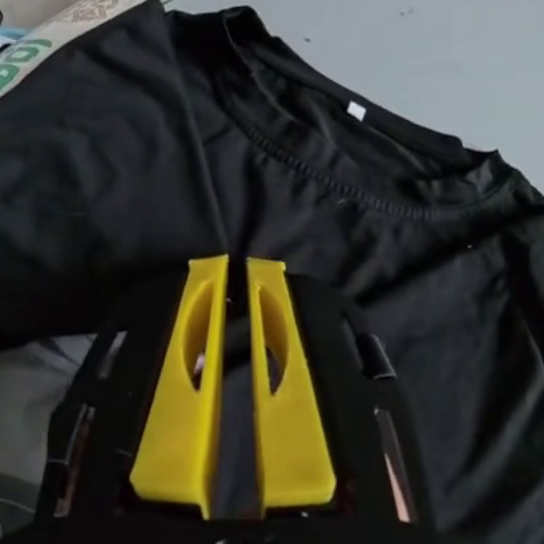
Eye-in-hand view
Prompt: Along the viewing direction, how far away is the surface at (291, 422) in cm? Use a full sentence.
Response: The surface at (291, 422) appears at a camera distance of 7.0 cm.

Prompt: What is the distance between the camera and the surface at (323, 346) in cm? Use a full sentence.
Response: From the lens, the surface at (323, 346) is about 8.6 cm away.

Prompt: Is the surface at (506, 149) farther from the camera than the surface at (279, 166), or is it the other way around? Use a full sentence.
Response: From the camera's viewpoint, the farther of the surface at (506, 149) and the surface at (279, 166) is the surface at (506, 149).

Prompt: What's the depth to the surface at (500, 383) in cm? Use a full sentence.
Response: From where the picture was taken, the surface at (500, 383) is about 19.0 cm away.

